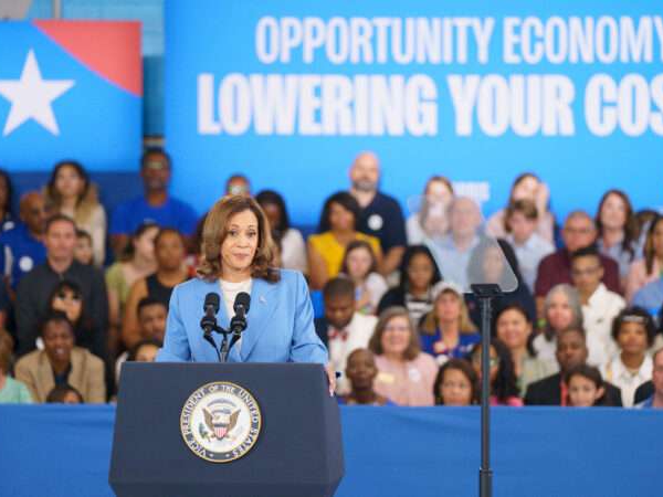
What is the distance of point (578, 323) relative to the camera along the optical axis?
46.2 feet

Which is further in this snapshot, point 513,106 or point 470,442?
point 513,106

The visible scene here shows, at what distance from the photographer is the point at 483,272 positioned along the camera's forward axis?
8627mm

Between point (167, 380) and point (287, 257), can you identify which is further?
point (287, 257)

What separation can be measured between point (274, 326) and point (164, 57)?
10285 millimetres

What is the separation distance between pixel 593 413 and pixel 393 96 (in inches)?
290

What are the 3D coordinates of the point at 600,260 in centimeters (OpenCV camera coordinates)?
(143, 6, 1486)

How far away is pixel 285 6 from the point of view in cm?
1685

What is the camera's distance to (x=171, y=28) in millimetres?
16938

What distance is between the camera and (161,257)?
48.6 ft

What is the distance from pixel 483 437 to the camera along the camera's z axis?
27.4 feet

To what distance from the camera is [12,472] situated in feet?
32.2

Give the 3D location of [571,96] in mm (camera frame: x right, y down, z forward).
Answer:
(1444, -913, 16746)

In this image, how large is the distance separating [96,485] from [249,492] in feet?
11.1

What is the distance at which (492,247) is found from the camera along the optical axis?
8861mm

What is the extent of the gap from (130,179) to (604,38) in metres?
2.96

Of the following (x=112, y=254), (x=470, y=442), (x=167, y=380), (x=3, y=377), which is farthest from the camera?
(x=112, y=254)

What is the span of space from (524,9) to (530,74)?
1.29ft

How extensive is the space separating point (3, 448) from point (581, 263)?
5544 mm

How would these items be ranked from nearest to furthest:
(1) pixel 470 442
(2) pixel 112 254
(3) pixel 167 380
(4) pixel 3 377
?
1. (3) pixel 167 380
2. (1) pixel 470 442
3. (4) pixel 3 377
4. (2) pixel 112 254

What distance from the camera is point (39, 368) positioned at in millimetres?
13875

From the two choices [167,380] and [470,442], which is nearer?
[167,380]

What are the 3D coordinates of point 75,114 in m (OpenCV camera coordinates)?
(-1.58, -0.83, 17.29)
